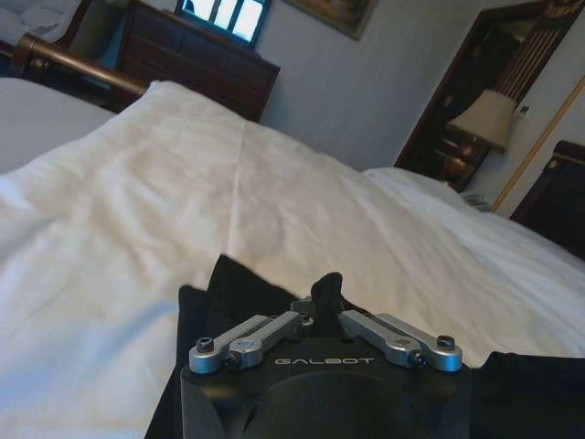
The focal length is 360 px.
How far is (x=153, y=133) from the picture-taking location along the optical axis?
81.4 centimetres

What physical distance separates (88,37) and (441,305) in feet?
9.579

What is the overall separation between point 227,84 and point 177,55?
16.22 inches

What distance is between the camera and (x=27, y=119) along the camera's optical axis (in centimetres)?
100.6

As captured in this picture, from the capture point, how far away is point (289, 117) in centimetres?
352.2

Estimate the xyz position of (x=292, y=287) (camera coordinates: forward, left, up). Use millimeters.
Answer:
(478, 3, -83)

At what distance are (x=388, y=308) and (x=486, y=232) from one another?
2.421ft

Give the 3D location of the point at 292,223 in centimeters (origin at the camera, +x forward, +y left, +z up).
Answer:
(68.0, 0.3, 0.2)

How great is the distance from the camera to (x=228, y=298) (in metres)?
0.355

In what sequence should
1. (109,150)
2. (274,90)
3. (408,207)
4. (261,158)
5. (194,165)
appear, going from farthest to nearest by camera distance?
(274,90) > (408,207) > (261,158) > (194,165) > (109,150)

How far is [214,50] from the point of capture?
273.3 cm

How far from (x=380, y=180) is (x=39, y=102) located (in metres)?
1.360

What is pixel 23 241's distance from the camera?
33.4cm

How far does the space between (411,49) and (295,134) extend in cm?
136.0

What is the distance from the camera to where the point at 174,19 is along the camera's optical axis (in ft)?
8.552

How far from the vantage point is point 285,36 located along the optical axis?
10.530 feet

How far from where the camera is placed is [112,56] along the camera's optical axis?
2940 millimetres

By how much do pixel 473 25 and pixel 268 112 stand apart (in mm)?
2097

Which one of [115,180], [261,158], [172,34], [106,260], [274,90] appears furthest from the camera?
[274,90]

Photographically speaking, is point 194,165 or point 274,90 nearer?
point 194,165

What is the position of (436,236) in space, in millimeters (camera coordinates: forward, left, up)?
(1104, -434, -36)

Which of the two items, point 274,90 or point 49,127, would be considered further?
point 274,90

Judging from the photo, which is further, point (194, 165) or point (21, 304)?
point (194, 165)
